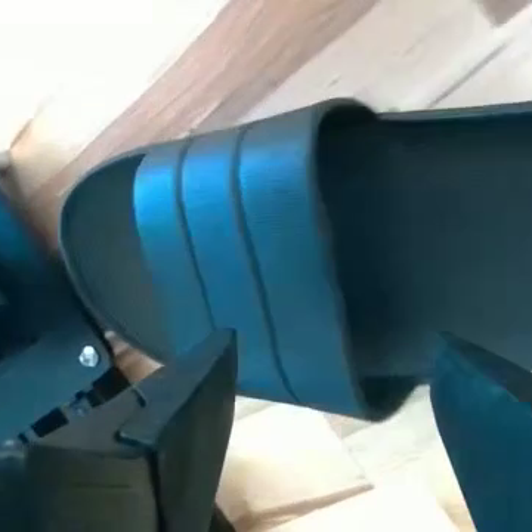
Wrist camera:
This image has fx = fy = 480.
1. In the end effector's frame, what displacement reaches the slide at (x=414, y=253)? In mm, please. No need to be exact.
right: 29 millimetres, up: 6 millimetres and forward: 57 millimetres
